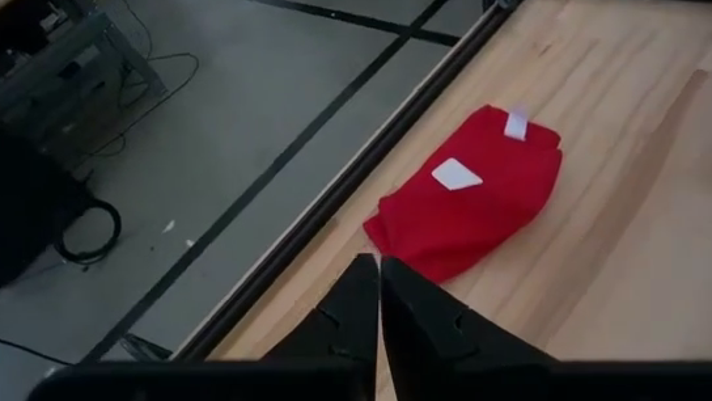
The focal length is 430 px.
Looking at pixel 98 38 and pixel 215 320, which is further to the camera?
pixel 98 38

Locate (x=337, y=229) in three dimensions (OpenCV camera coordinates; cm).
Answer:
(-2.4, 3.6, 51.5)

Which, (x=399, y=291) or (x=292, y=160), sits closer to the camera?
(x=399, y=291)

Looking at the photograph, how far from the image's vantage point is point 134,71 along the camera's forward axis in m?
2.78

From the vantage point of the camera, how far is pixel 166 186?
2020 millimetres

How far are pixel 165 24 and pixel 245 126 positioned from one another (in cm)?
166.1

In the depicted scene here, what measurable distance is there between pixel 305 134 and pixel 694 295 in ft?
5.59

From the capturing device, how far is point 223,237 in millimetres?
1723

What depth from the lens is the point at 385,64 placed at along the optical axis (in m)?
2.06

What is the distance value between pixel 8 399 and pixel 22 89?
154.1cm

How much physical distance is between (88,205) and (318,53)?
56.68 inches

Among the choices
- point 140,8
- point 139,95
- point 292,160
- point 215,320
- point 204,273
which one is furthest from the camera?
point 140,8

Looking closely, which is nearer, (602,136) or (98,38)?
(602,136)

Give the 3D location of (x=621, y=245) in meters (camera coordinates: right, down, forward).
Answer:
(0.249, 0.043, 0.407)

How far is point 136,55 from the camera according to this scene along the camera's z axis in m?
2.49

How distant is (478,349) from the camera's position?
2.41 inches

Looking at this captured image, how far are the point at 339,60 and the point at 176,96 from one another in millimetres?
1035

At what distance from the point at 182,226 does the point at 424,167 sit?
1.57 m

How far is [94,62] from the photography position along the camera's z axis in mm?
2614

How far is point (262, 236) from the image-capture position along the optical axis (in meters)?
1.66

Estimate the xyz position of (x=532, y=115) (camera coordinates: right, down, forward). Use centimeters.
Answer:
(21.5, -10.3, 52.8)

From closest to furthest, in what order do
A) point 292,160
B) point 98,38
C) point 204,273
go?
point 204,273 < point 292,160 < point 98,38

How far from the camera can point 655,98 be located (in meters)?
0.49
